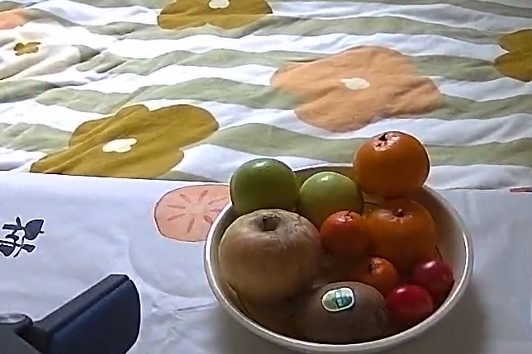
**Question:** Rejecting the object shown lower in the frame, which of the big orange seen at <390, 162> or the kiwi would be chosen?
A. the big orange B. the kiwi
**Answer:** A

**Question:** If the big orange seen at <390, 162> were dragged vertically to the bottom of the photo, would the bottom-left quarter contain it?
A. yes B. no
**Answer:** B

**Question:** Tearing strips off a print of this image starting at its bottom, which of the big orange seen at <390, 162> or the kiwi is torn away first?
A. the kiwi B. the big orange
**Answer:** A

